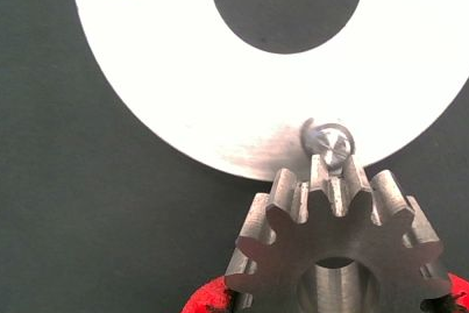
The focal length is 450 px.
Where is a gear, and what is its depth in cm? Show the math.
Location: (361, 257)
Endpoints: (241, 233), (421, 307)
Apparent size = √((421 − 241)² + (307 − 233)²) = 195 px
Physical size ≈ 3.6 cm
Distance from the camera = focal length × physical size ÷ apparent size = 450 × 3.6 ÷ 195 = 8.3 cm
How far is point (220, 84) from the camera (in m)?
0.156
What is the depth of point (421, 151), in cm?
16.4
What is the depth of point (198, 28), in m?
0.152
